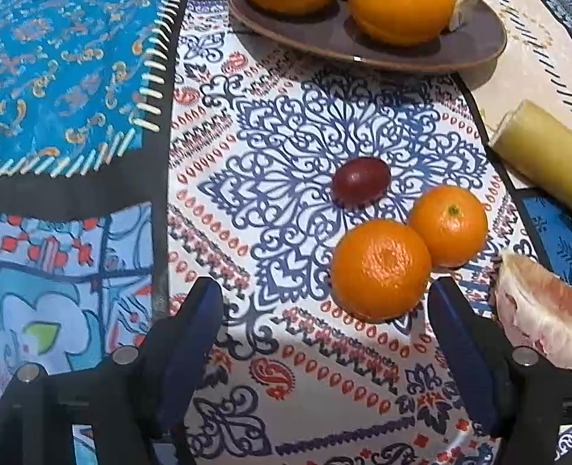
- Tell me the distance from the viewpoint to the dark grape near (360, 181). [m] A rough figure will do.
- About 0.15 m
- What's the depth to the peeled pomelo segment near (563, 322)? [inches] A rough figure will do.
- About 4 in
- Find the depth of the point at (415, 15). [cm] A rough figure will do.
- About 16 cm
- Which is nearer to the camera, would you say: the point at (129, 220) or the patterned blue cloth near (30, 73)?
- The point at (129, 220)
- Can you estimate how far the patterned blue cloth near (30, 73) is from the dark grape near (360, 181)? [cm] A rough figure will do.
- About 22 cm
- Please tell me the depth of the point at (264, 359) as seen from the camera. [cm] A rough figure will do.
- About 13 cm
